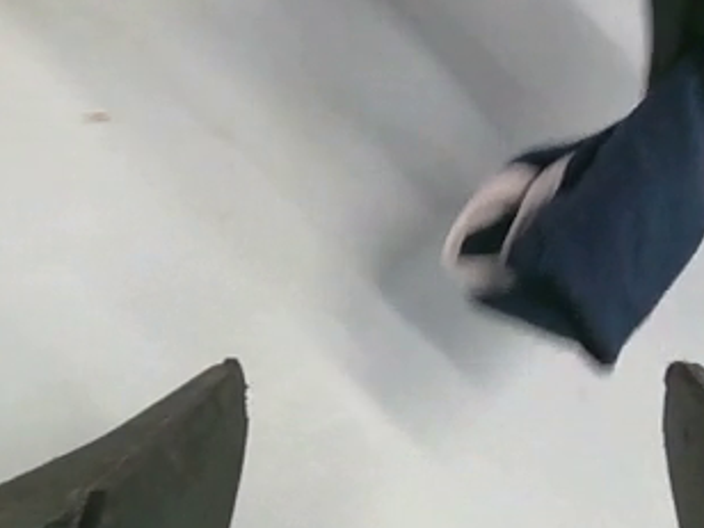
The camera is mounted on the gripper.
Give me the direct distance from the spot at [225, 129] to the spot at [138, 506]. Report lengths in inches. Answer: It's about 7.9 in.
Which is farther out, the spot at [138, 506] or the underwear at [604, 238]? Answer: The underwear at [604, 238] is further.
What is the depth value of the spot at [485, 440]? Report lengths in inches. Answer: It's roughly 11.3 in from the lens.
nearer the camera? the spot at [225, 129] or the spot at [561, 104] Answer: The spot at [225, 129], it seems.
